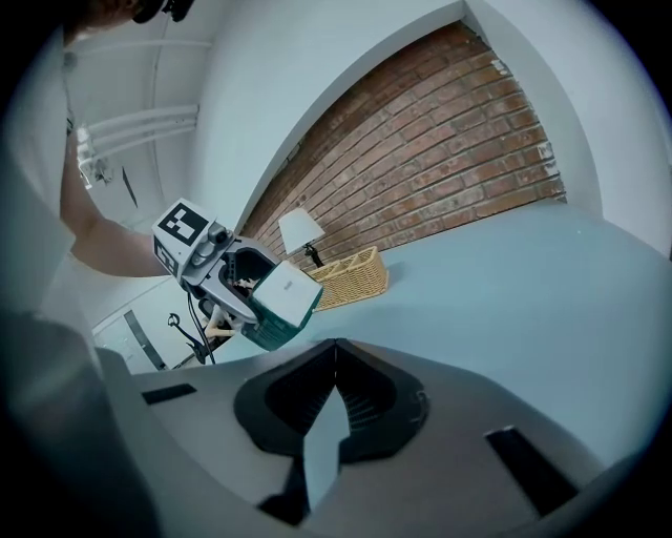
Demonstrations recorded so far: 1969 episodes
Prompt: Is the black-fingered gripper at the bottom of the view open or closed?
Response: It looks closed, with its black fingers meeting at the tips.

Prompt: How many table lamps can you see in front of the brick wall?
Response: There is one table lamp.

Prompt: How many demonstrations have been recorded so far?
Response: So far, 1969 episodes have been recorded.

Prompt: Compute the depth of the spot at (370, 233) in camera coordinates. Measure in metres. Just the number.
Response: 0.725

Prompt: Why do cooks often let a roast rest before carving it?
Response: Resting lets the juices settle back into the meat, so less runs out when it is sliced.

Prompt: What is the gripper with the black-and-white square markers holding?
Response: A green and white box-like item

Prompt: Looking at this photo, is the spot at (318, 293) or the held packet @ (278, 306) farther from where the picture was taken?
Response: spot at (318, 293)

